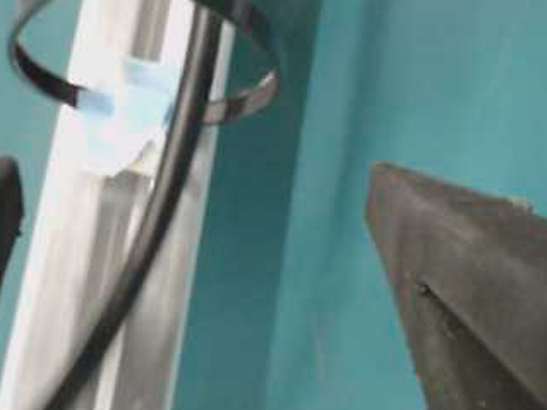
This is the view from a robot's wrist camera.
What depth would a depth sensor at the camera report for point 259,362? Give it in millimeters.
223 mm

How far back from the lens is point 516,67? Give it in millimeters.
253 mm

How far off is point 26,141 from point 259,362? Give it in millimeters.
64 mm

Range to point 26,141? Give it in millimeters.
223 mm

How far away from the viewer does point 474,23 sit? Give it in millimeters.
254 mm

So how far away from us is point 259,225 in this picture? Give it in millimeters.
230 mm

Would you say point 251,57 lies more than 500 mm from where the camera is? Answer yes or no.
No

